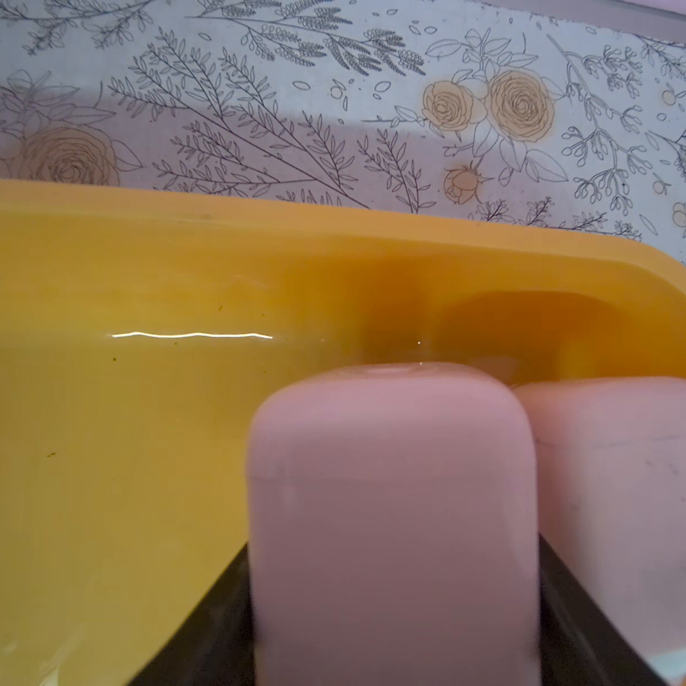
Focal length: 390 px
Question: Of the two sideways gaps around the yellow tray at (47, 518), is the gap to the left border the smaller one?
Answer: Yes.

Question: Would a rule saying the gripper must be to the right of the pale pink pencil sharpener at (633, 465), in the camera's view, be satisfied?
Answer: No.

